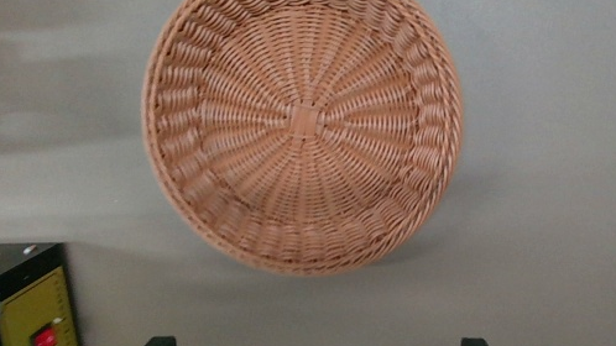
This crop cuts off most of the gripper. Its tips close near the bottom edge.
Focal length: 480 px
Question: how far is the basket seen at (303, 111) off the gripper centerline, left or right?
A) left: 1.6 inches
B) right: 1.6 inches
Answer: A) left: 1.6 inches

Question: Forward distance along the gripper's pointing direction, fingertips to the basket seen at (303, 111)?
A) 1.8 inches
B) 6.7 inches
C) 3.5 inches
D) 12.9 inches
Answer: D) 12.9 inches

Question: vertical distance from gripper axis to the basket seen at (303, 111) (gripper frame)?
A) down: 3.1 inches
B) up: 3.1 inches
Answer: B) up: 3.1 inches

